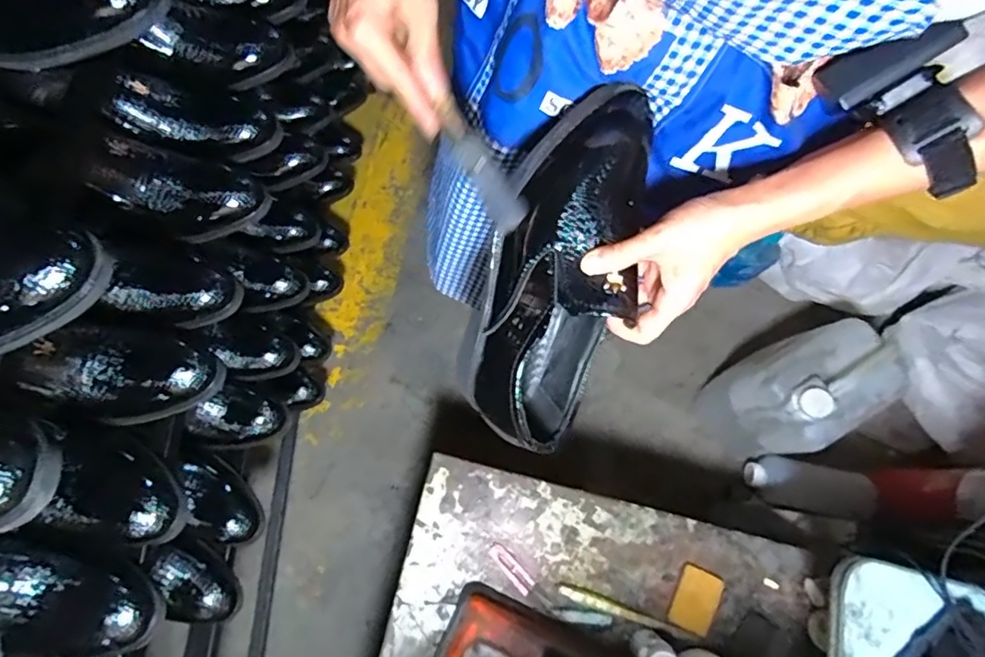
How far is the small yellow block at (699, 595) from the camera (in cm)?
68.7
